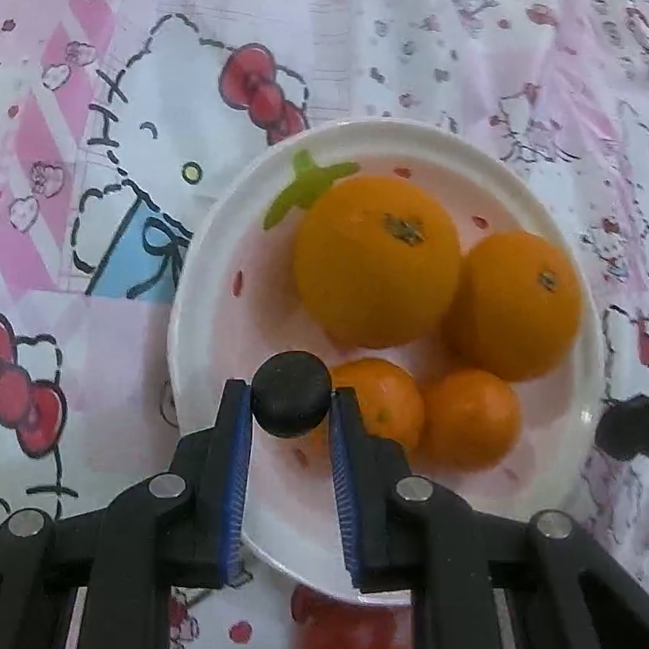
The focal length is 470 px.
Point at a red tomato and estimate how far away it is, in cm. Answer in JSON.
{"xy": [346, 631], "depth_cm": 13.5}
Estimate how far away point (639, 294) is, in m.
0.22
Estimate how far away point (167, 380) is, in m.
0.15
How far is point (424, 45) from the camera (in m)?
0.21
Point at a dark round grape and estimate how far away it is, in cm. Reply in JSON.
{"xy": [292, 381], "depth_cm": 11.7}
